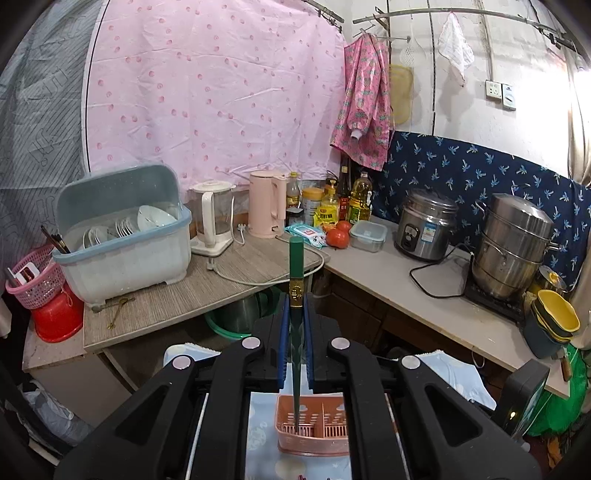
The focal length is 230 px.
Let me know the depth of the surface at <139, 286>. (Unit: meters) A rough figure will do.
Approx. 0.49 meters.
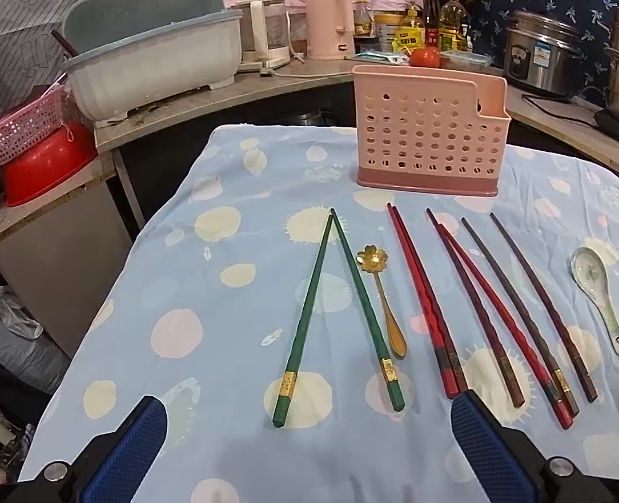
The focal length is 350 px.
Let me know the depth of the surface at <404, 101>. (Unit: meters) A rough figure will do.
Approx. 0.36 meters.
